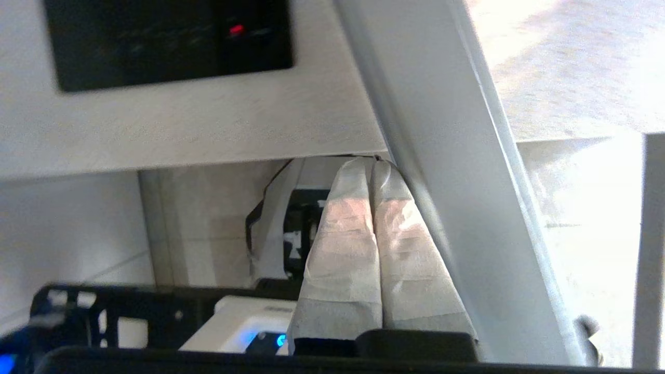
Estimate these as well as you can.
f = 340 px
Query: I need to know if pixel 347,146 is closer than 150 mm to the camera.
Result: nope
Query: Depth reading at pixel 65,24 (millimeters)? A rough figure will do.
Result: about 397 mm
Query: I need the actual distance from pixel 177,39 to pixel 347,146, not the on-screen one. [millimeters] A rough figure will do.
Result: about 230 mm
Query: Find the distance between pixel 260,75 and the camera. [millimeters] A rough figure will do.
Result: about 376 mm
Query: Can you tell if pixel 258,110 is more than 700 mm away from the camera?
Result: nope
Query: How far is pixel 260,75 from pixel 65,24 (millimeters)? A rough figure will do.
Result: about 249 mm
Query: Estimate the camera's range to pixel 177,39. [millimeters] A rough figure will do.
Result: about 381 mm
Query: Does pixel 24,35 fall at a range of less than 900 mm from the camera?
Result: yep
